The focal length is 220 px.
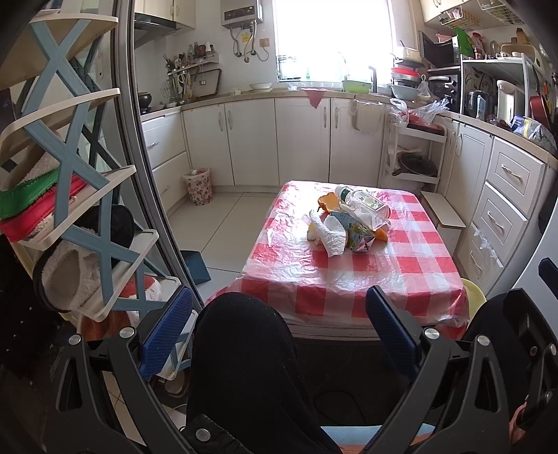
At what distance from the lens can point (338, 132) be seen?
127.7 centimetres

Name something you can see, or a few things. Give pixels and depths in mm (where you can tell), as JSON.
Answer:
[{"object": "shoe rack", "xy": [69, 175]}, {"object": "small carton", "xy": [359, 238], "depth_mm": 435}, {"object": "clear plastic bottle", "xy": [364, 204]}, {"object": "flowered waste bin", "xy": [198, 186], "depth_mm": 1512}, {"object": "red-checked cloth", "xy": [348, 279], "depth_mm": 394}]

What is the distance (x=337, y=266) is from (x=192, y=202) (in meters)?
1.450

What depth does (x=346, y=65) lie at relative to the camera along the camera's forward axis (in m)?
1.434

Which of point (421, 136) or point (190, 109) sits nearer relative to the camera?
point (421, 136)

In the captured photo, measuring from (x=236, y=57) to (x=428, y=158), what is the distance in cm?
180.6

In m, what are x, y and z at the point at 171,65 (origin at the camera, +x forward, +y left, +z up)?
(1.445, 1.029, 1.556)

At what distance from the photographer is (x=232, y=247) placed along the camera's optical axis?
117.6 cm

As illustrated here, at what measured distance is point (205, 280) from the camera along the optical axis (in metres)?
0.958

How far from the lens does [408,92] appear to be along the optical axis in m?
1.010

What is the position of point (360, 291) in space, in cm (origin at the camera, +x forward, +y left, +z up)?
(36.5, -15.3, -12.0)

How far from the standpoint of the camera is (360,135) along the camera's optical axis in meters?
1.249

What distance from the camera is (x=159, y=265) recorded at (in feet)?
1.950

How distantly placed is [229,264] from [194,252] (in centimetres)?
21.8

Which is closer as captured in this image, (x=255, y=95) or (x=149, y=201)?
(x=149, y=201)

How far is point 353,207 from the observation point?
0.464 m

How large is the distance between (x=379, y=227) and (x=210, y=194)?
4.539 ft

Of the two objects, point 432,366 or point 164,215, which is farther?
point 164,215
